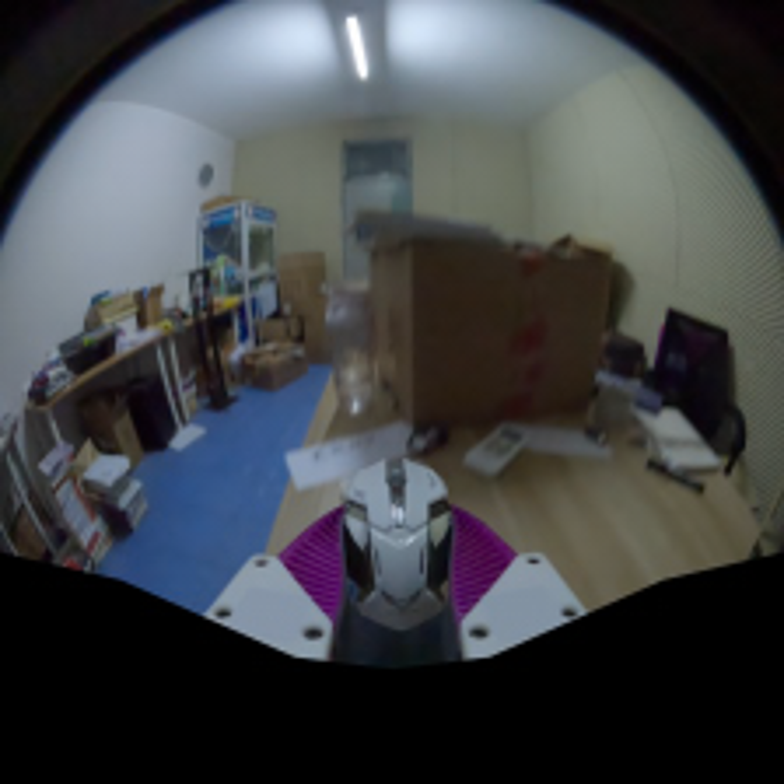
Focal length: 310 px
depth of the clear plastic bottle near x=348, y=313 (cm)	53.2
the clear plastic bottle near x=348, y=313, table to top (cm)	22.0
